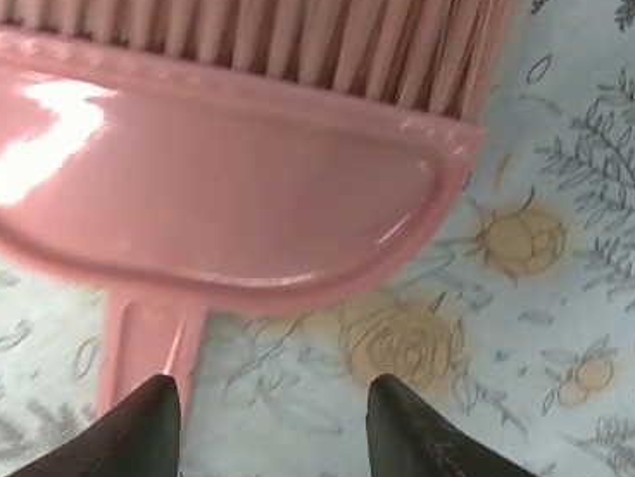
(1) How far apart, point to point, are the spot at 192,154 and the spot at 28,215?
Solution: roughly 39mm
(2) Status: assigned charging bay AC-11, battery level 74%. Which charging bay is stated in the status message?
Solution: The assigned charging bay is AC-11.
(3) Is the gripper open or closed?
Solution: The gripper is open.
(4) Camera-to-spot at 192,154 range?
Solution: roughly 160mm
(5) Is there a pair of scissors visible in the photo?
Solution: No, there are no scissors visible in the photo.
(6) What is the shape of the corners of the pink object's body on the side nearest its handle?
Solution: Rounded and curved
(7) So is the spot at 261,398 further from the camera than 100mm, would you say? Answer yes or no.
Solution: yes
